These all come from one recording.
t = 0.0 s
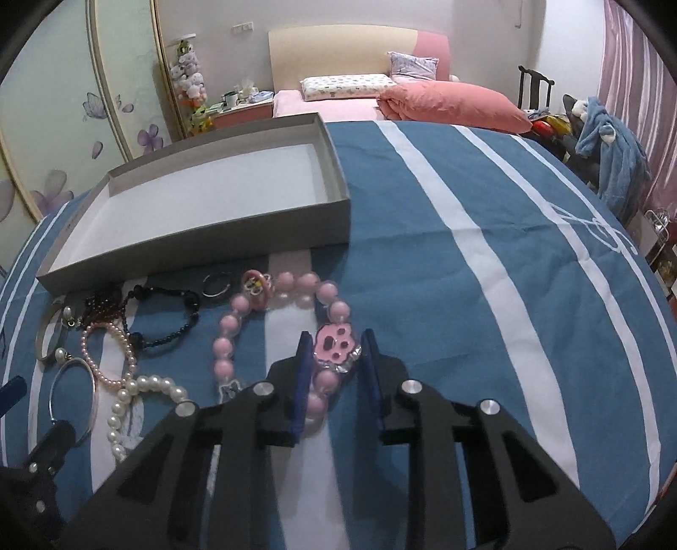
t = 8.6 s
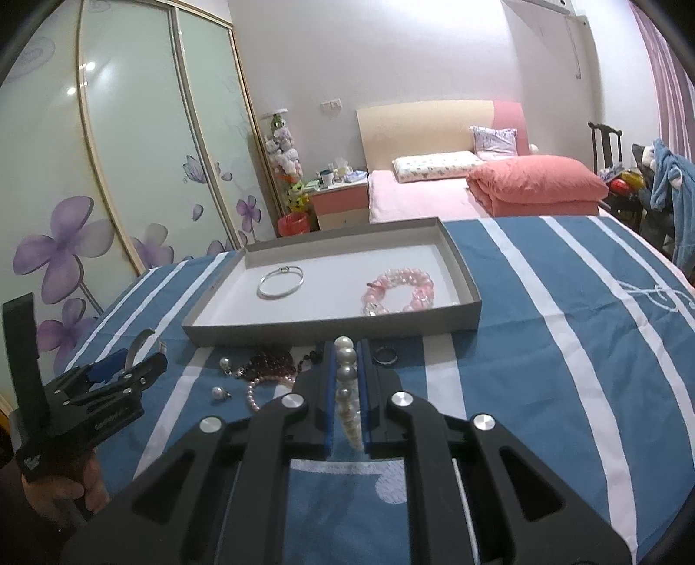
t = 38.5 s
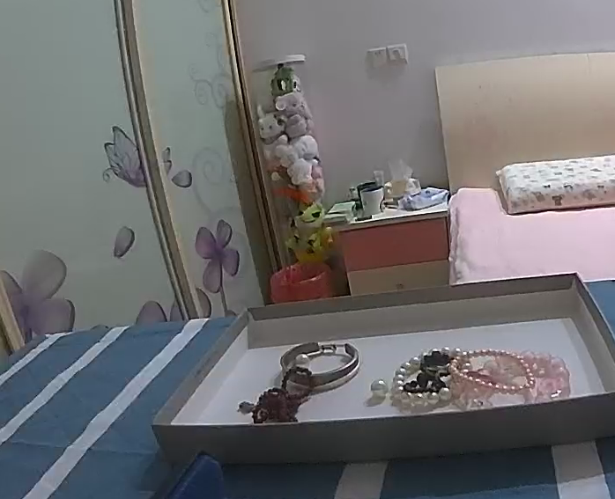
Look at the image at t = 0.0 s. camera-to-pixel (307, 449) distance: 9.7 cm
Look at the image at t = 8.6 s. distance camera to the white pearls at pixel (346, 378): 11.6 cm
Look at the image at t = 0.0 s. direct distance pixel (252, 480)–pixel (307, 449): 6.5 cm
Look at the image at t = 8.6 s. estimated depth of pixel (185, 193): 123.0 cm
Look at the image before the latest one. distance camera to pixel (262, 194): 211.5 cm
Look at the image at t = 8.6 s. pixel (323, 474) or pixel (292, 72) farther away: pixel (292, 72)
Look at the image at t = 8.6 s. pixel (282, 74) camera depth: 170.8 cm
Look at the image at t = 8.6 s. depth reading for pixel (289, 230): 206.7 cm
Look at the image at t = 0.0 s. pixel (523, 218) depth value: 19.3 cm
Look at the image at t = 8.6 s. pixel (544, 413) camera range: 14.2 cm
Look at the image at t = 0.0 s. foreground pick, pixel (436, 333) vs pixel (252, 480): pixel (252, 480)
